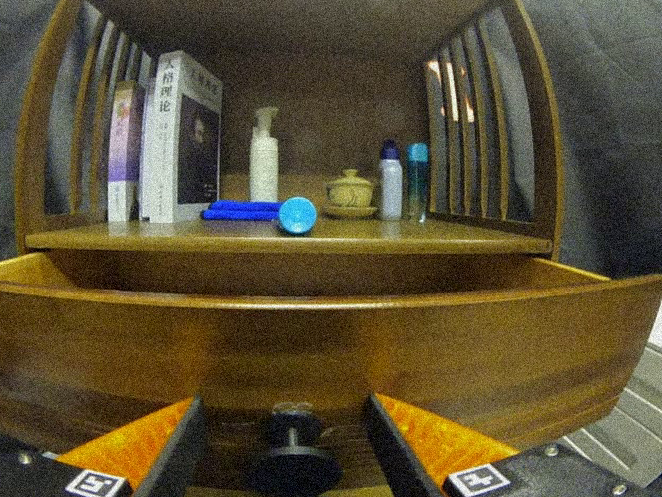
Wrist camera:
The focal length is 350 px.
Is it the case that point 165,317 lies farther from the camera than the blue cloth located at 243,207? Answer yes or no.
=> no
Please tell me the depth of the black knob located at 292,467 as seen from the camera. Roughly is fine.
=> 10 cm
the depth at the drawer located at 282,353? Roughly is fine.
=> 13 cm
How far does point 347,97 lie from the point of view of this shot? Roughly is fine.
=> 60 cm
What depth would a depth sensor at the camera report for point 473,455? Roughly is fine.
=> 9 cm
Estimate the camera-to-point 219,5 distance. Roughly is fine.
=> 36 cm
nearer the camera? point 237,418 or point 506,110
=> point 237,418
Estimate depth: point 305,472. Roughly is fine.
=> 10 cm
